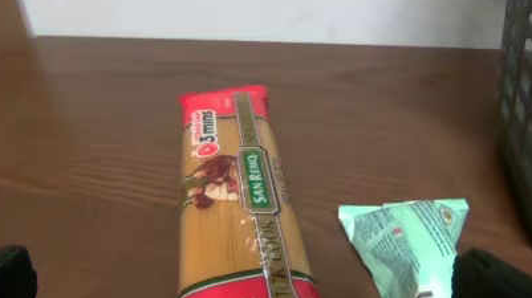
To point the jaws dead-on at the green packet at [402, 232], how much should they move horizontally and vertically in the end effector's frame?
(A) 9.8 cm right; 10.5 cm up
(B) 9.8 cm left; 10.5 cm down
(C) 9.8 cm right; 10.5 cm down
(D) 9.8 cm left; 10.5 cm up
C
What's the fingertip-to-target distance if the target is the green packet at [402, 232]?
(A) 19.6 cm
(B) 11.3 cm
A
